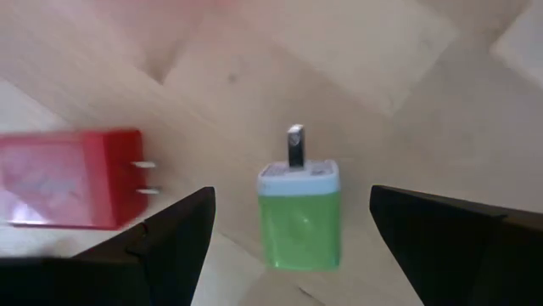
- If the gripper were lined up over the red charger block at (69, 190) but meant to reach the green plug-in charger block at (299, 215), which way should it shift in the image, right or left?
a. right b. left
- a
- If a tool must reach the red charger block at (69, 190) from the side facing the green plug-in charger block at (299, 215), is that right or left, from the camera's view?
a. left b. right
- b
